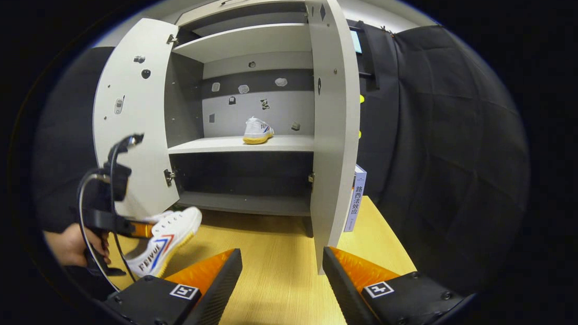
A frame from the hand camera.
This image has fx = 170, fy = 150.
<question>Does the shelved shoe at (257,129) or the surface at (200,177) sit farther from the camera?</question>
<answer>Probably the surface at (200,177).</answer>
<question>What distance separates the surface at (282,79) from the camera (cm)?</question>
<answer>It's roughly 60.9 cm from the lens.</answer>
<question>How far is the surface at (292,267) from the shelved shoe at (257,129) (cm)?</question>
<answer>Close to 42.8 cm.</answer>
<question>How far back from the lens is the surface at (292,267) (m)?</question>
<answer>0.367 m from the camera.</answer>
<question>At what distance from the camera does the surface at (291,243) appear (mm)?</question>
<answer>I'd say 464 mm.</answer>
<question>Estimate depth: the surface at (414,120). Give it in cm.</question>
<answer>71.6 cm or so.</answer>
